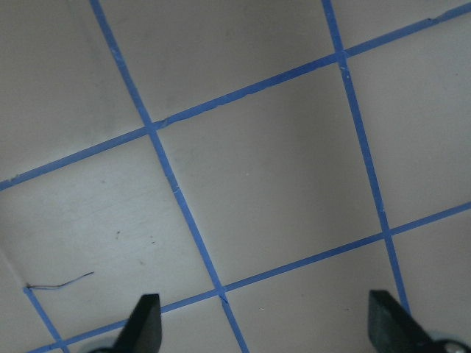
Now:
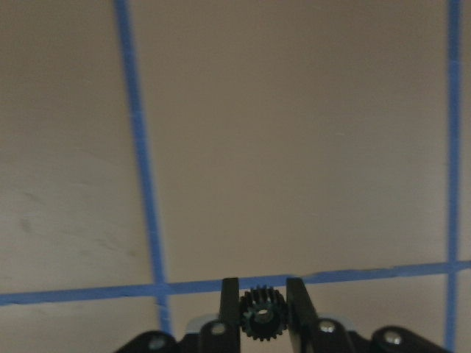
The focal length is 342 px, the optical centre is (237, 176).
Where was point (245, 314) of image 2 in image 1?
on the gripper
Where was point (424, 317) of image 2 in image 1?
out of view
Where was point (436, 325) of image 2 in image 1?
out of view
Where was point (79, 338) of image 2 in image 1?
[265, 116]
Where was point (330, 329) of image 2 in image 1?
on the gripper
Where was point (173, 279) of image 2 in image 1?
[318, 53]
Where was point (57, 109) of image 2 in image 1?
out of view
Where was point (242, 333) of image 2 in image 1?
on the gripper
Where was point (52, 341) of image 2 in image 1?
[248, 123]
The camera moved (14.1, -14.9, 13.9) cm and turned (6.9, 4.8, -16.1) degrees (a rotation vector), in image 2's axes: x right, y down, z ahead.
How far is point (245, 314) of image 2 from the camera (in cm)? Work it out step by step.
Same point in image 1: it moves with the camera, so can't triangulate
Estimated depth ≈ 12.6 cm
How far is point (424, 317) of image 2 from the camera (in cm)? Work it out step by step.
Same point in image 1: out of view, so can't triangulate
Estimated depth ≈ 29.3 cm
